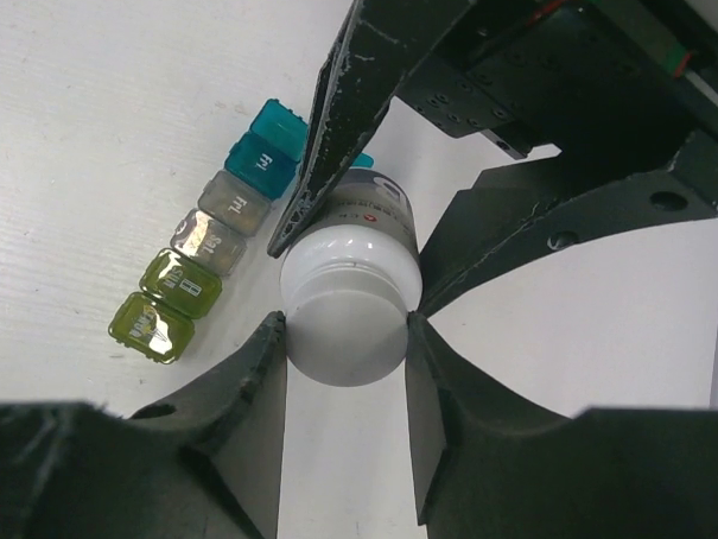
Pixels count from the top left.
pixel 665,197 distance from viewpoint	0.111 m
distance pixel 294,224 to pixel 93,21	0.226 m
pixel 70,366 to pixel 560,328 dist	0.362 m
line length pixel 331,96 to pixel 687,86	0.082 m
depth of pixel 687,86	0.099 m
